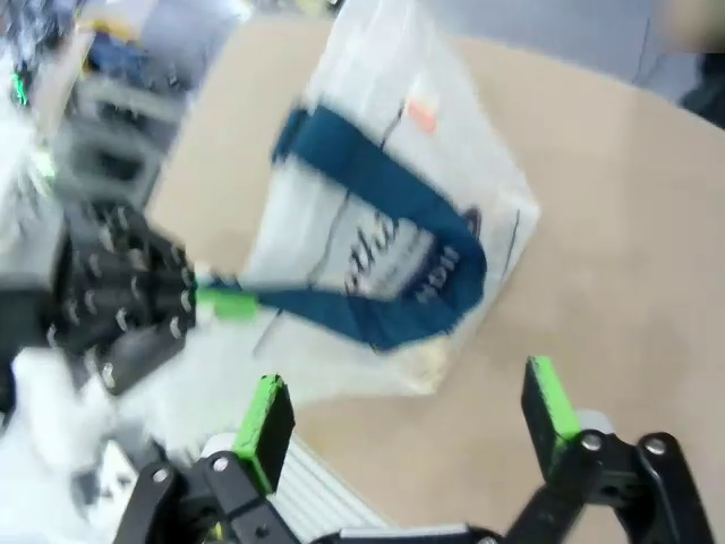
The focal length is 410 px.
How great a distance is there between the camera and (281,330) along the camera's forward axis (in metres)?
0.30

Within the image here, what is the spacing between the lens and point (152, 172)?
2.05m

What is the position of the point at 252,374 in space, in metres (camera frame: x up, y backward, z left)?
(-0.074, -0.310, 0.088)

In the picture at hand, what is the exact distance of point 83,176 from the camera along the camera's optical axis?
6.177 ft

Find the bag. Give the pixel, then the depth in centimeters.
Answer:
(385, 193), 26.1 centimeters

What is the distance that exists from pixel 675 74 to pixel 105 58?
312.2 cm

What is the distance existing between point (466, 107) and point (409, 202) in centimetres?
10.5

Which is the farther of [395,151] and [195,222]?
[195,222]

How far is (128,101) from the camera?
5.624ft

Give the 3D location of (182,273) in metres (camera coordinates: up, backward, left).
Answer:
(0.004, -0.225, 0.106)

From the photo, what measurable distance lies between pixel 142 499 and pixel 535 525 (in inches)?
3.72

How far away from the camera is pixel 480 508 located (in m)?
0.42

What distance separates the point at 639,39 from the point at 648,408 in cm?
129.9

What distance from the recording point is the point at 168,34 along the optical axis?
234.5 cm

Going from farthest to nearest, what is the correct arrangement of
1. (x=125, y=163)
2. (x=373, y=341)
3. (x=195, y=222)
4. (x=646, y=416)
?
(x=125, y=163)
(x=195, y=222)
(x=646, y=416)
(x=373, y=341)

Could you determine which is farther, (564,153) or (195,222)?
(195,222)

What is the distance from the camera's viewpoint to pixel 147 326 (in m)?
0.20

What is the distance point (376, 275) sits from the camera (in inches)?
11.74
